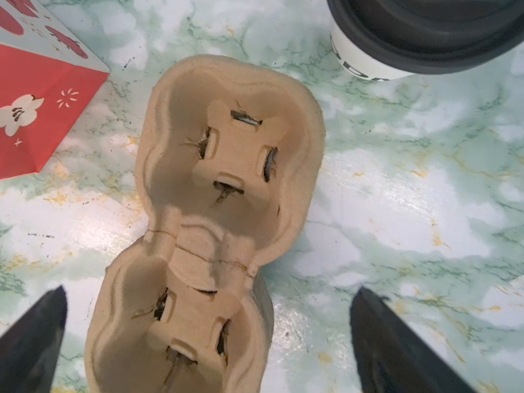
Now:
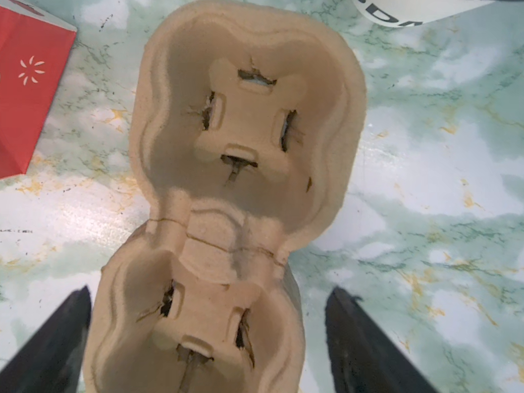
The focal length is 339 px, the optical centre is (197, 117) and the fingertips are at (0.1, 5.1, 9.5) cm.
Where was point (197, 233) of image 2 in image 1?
[184, 244]
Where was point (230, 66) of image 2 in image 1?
[224, 107]
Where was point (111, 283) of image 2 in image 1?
[113, 281]
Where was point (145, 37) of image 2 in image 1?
[157, 78]
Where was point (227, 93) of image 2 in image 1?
[221, 129]
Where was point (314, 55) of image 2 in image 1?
[286, 104]
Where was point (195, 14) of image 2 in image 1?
[192, 66]
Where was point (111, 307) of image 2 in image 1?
[111, 302]
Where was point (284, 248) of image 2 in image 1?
[254, 263]
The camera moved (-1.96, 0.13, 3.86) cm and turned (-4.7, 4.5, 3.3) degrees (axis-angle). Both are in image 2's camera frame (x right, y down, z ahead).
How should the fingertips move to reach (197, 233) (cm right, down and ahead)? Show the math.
Same point in image 1: (184, 244)
Lens distortion: small
With the camera's turn undone = (184, 244) rotated by (4.7, -4.5, -3.3) degrees = (164, 215)
Disparity in x = 164 − 197 = -33 px
Pixels from centre = 164 − 197 = -33 px
Depth = (focal length × move right − pixels from centre × move ahead) / disparity = (339 × (-1.96) − (-33) × 3.86) / (-33) = (-664.44 − (-127.38)) / (-33) = -537.06 / (-33) = 16.3 cm
Right of the camera ≈ 0.0 cm
Down from the camera ≈ 5.2 cm
From the fingertips = (right, down, depth) − fingertips = (0.0, 5.2, 16.3) − (0.1, 5.1, 9.5) = (-0.1, 0.1, 6.8) cm
Between the fingers? no
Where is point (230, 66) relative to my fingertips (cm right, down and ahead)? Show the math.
Same point in image 1: (224, 107)
Lens distortion: small
With the camera's turn undone = (224, 107) rotated by (4.7, -4.5, -3.3) degrees = (196, 78)
Disparity in x = 196 − 230 = -34 px
Pixels from centre = 196 − 197 = -1 px
Depth = (focal length × move right − pixels from centre × move ahead) / disparity = (339 × (-1.96) − (-1) × 3.86) / (-34) = (-664.44 − (-3.86)) / (-34) = -660.58 / (-34) = 19.4 cm
Right of the camera ≈ 1.9 cm
Down from the camera ≈ -2.7 cm
From the fingertips = (right, down, depth) − fingertips = (1.9, -2.7, 19.4) − (0.1, 5.1, 9.5) = (1.8, -7.8, 9.9) cm
Between the fingers? no
